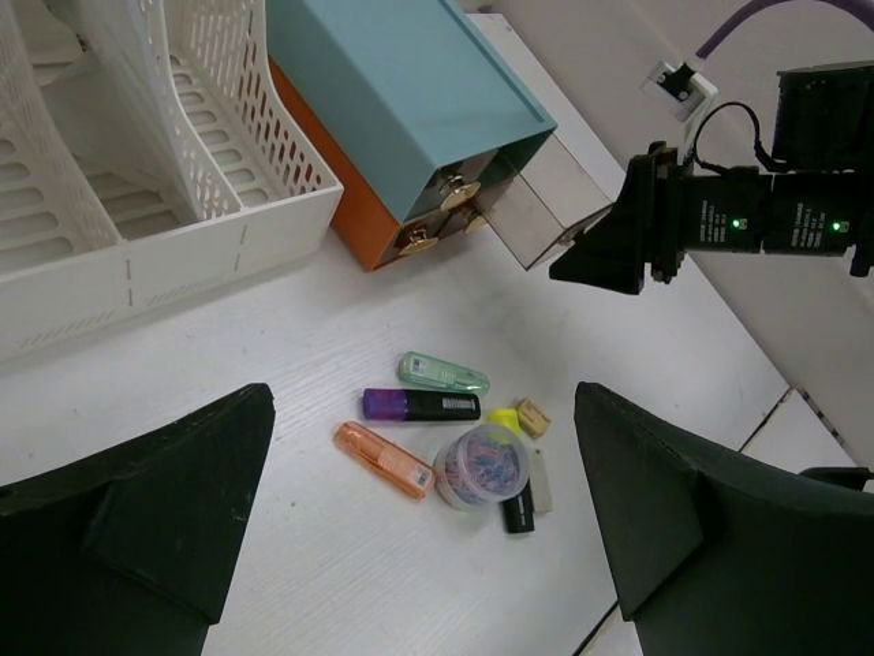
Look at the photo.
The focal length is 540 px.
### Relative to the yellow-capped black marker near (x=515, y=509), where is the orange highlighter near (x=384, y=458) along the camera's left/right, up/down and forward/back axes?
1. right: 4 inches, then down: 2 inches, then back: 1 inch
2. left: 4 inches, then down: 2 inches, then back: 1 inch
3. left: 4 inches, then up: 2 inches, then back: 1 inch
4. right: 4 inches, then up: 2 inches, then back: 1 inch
3. left: 4 inches, then up: 2 inches, then back: 1 inch

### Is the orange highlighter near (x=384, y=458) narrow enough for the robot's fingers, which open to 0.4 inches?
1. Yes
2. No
2. No

